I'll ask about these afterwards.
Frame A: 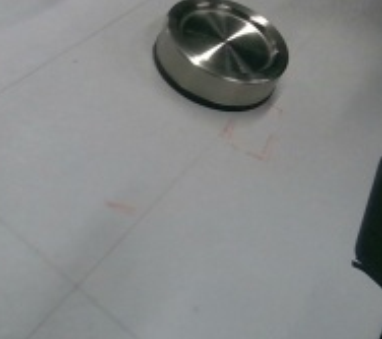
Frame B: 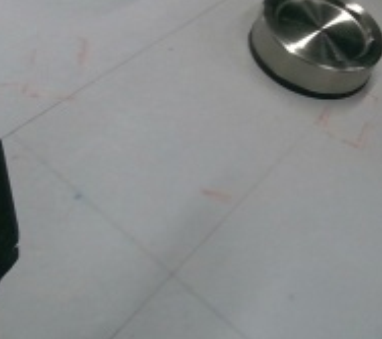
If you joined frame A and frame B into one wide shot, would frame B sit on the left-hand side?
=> Yes
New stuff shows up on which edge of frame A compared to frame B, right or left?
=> Right
